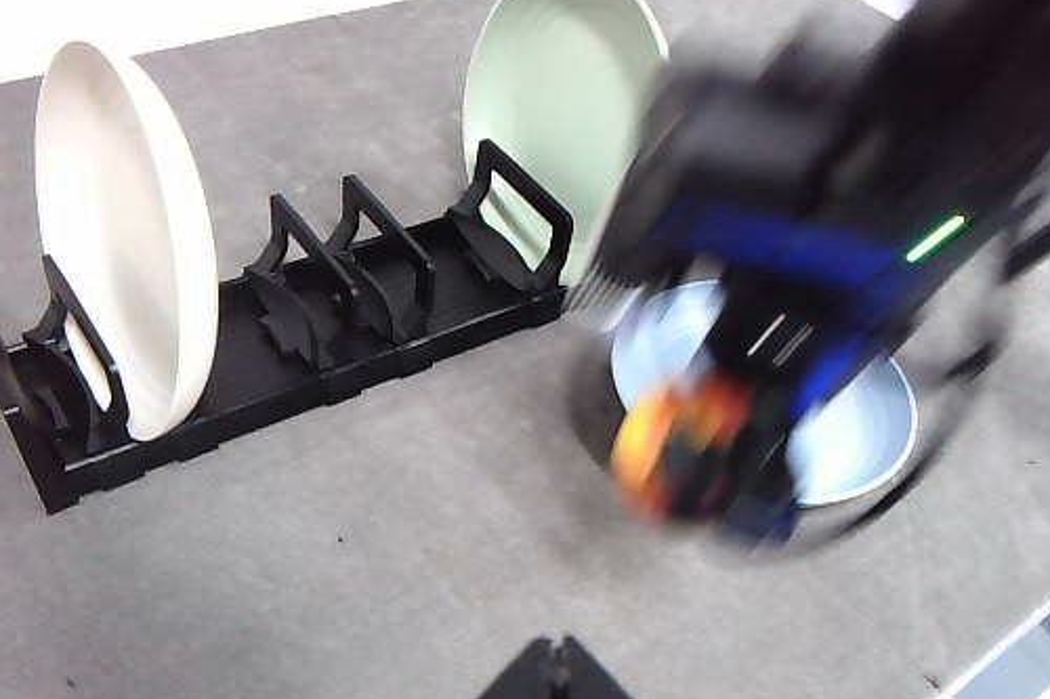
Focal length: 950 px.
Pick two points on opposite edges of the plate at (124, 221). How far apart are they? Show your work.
Actual size ≈ 19.3 cm
Edges: (79, 43), (174, 424)
Size in pixels = √((174 − 79)² + (424 − 43)²) = 393 px
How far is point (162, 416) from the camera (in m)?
0.502
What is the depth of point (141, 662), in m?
0.465
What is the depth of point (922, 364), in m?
0.679
